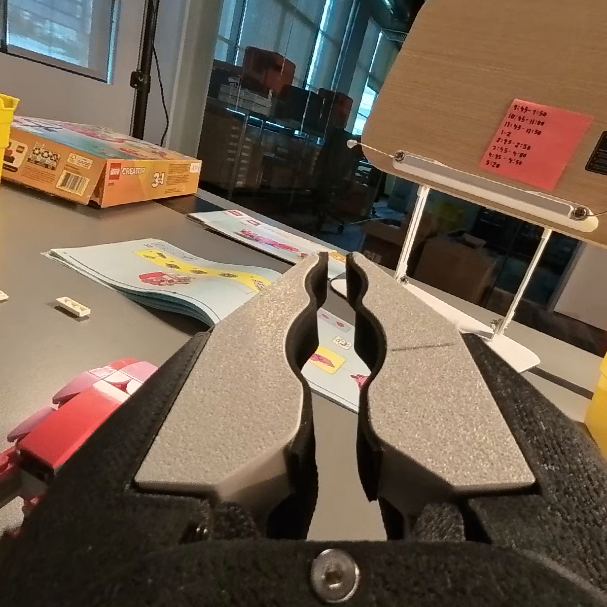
### I need to know which is nearer the camera, the wooden book stand @ (589, 101) or the red brick model @ (78, 422).
the red brick model

### Is the surface at (496, 410) less than 10 cm from the camera?
yes

### distance from the open instruction booklet @ (167, 275) to the red brick model @ (78, 422)?
25.0 cm

### Of the surface at (140, 116) and the open instruction booklet @ (167, 275), is the latter farther from the camera?
no

### What's the range from the camera to the surface at (114, 11)?
309.1 cm

### What's the z-distance of the surface at (64, 252) from the camera?
38.0 cm

### Measure the straight-line distance from the wooden book stand @ (589, 101) to the surface at (140, 116).
96.7 cm

### Let me know whether the surface at (337, 242) is farther from the camera than 200 cm.
yes

